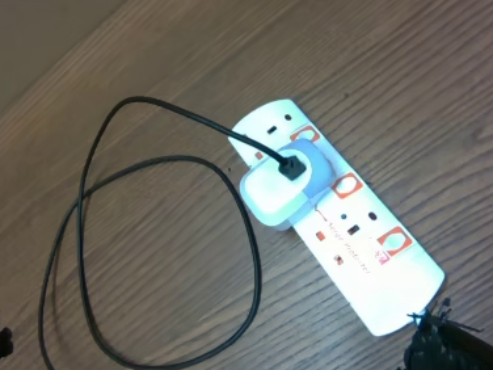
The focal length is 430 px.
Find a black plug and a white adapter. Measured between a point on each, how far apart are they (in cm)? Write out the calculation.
Black plug: pixel (294, 168), depth ≈ 30.9 cm
White adapter: pixel (387, 276), depth ≈ 29.8 cm
Gap across the image ≈ 9.9 cm
Depth gap = 30.9 - 29.8 = 1.1 cm
Straight-line distance = √(gap across the image² + depth gap²) = √(9.9² + 1.1²) = 10.0 cm
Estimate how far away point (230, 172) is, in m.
0.401
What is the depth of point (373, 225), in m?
0.311
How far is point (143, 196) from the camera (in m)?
0.433
